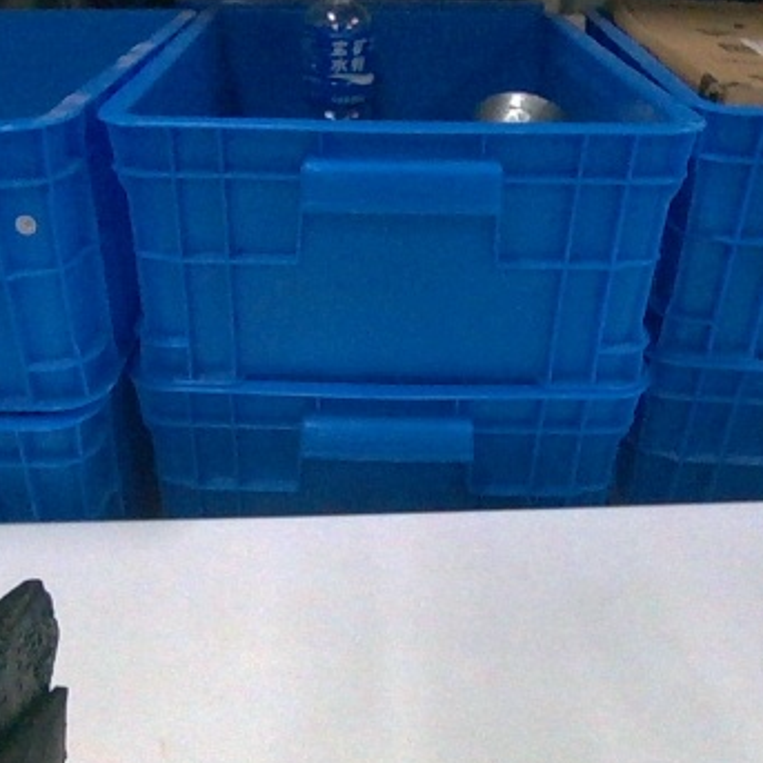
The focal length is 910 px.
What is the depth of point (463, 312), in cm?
51.1
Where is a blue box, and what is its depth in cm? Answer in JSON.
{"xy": [423, 243], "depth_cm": 48.6}
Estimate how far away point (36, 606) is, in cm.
9.5
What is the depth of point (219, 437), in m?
0.552
